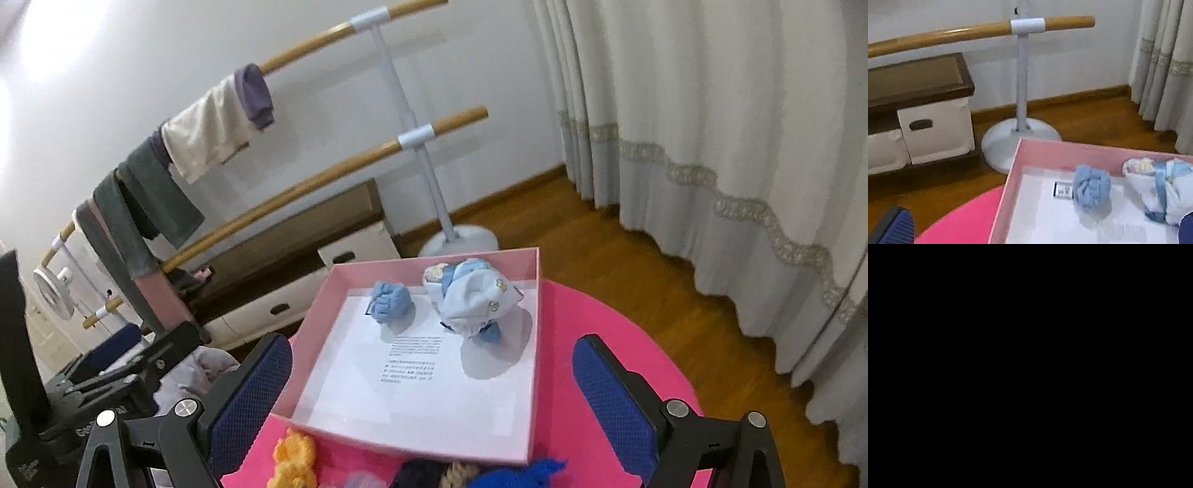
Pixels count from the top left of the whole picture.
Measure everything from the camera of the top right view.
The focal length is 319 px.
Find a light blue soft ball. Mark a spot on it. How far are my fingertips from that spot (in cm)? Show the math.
Where the fingertips would meet: at (1043, 203), depth ≈ 13.1 cm
Light blue soft ball: at (1092, 187), depth ≈ 35.6 cm
Ahead = object depth − fingertip depth = 35.6 − 13.1 = 22.5 cm
Right of the fingertips ≈ 5.6 cm
Down from the fingertips ≈ 4.2 cm
Total distance = √(ahead² + right² + down²) = √(22.5² + 5.6² + 4.2²) = 23.6 cm
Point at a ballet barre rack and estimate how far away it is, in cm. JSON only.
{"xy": [1025, 24], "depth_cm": 113.1}
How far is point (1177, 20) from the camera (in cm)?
133.6
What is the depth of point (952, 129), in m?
1.266
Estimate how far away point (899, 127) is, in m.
1.163
